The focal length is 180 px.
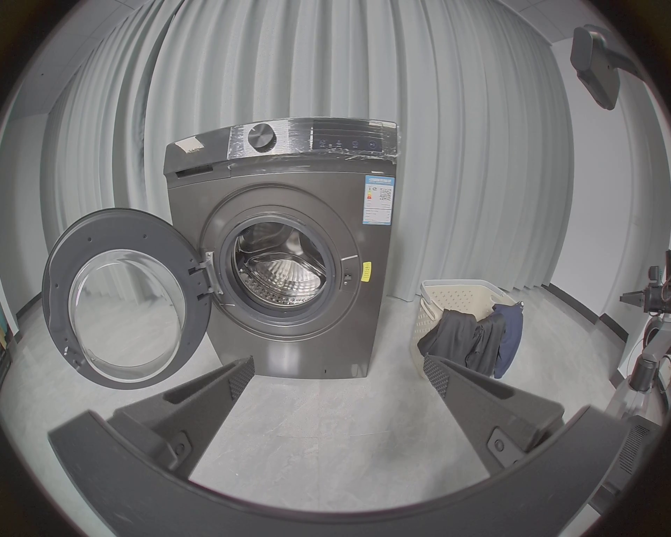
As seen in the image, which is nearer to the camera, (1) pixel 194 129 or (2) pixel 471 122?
(1) pixel 194 129

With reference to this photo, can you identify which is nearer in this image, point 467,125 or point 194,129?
point 194,129

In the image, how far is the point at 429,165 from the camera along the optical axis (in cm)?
82.0

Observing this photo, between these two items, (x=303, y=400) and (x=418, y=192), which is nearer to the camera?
(x=303, y=400)

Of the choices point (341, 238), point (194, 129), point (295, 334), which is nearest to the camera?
point (341, 238)

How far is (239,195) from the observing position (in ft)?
1.250

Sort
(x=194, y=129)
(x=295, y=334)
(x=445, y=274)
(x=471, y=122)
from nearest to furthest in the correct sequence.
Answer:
(x=295, y=334)
(x=194, y=129)
(x=471, y=122)
(x=445, y=274)

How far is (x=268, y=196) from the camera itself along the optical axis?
15.26 inches

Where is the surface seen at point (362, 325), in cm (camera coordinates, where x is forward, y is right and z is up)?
(52.9, 8.0, -17.4)

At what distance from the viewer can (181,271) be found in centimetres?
36.4

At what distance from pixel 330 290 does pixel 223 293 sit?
32.2 cm

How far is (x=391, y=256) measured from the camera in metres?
1.099

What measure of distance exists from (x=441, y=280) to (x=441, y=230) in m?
0.438

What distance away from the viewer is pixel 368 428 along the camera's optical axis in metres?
0.472

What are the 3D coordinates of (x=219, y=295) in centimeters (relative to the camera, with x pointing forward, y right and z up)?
(49.2, -35.1, -8.3)

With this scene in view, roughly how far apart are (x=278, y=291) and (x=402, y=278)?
0.778 metres

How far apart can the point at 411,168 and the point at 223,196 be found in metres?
0.931

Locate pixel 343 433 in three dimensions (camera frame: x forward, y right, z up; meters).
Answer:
(0.456, 0.024, -0.534)

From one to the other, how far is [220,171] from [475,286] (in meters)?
1.031

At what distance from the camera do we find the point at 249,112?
0.695 m

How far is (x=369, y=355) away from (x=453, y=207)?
0.918 meters

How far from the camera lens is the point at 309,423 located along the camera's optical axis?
0.486 m

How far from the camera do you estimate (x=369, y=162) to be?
35.3cm
